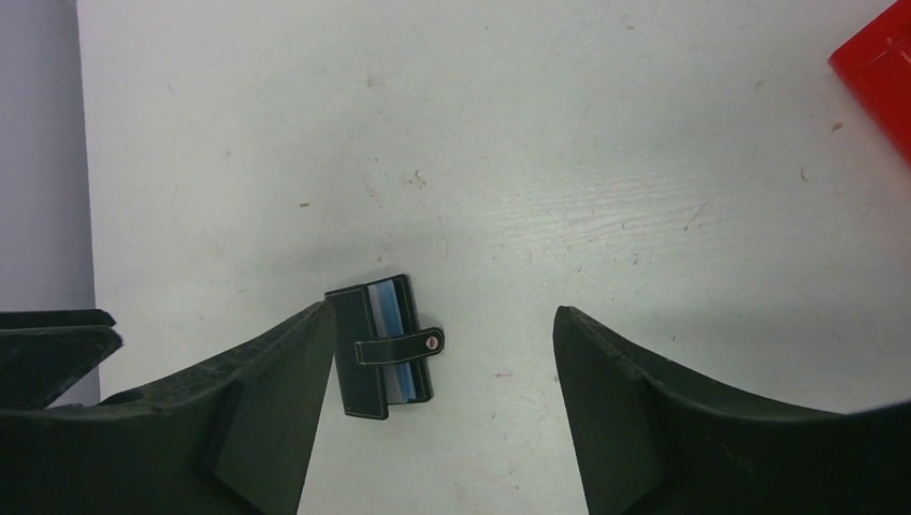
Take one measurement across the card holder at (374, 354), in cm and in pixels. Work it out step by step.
True span ≈ 9.8 cm
Opposite edges: (375, 281), (400, 403)
Span in the image = √((400 - 375)² + (403 - 281)²) = 125 px
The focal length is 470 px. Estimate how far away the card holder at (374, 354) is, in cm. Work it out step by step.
Depth = focal length × true span / span in the image = 470 × 9.8 / 125 = 36.8 cm
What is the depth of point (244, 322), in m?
0.479
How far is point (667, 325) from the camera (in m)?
0.293
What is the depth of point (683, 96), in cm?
28.7
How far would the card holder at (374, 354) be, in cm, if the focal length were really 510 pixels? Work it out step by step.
Depth = focal length × true span / span in the image = 510 × 9.8 / 125 = 40.0 cm
